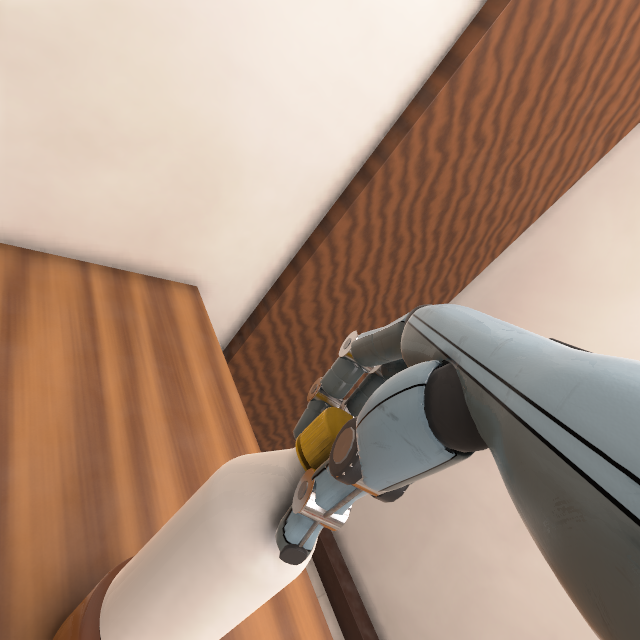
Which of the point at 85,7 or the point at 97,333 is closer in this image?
the point at 85,7

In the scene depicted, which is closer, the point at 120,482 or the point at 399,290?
the point at 120,482

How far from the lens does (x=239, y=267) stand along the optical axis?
74.5cm

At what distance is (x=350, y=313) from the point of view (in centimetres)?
96.5

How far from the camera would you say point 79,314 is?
515 millimetres

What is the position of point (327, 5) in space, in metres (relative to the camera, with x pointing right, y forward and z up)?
(0.010, 0.484, 0.400)

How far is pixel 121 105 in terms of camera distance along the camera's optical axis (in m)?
0.466

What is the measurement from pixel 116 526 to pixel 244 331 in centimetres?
52.5

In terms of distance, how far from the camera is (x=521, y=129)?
29.34 inches

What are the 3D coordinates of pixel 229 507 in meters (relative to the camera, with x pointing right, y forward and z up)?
(-0.041, 0.174, -0.086)

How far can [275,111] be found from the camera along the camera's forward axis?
554 mm

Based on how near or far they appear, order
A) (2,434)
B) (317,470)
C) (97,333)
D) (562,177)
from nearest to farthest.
(317,470)
(2,434)
(97,333)
(562,177)

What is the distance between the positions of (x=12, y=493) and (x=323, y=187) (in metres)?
0.600

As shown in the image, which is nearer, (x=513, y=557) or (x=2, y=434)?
(x=2, y=434)

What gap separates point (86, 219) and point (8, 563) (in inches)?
16.79

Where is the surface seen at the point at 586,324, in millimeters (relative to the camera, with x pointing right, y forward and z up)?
(678, 969, -11)

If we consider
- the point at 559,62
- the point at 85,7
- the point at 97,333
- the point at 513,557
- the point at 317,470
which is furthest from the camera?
the point at 513,557

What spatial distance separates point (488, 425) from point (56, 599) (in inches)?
15.32

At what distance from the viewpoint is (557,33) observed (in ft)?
2.023

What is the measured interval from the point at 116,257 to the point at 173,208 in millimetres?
124

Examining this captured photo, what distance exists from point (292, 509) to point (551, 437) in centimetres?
12.4

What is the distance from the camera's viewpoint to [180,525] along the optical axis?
19.0 cm

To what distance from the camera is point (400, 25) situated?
54.3 centimetres
